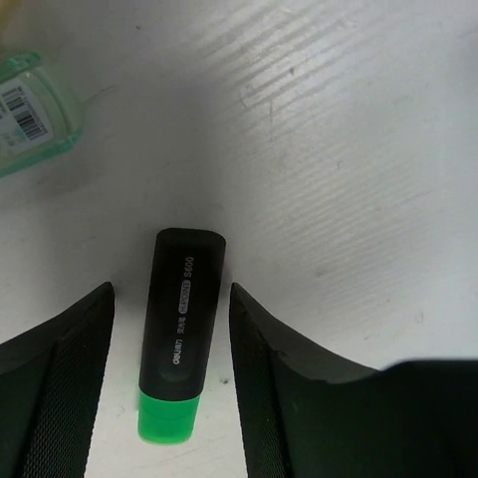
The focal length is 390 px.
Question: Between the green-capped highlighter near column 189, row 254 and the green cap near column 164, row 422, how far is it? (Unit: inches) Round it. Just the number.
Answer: 3

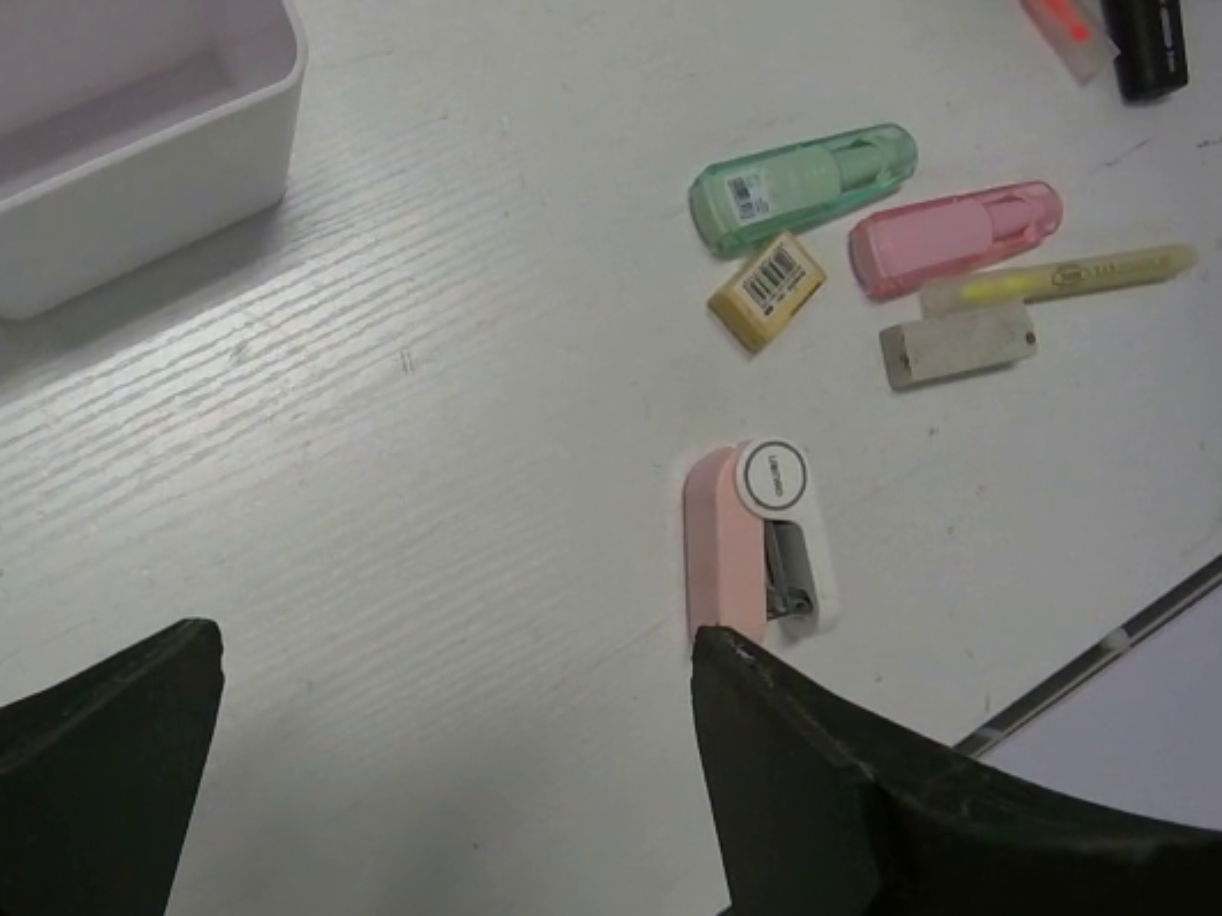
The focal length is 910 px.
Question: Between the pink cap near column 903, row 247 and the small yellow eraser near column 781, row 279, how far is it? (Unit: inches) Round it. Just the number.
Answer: 2

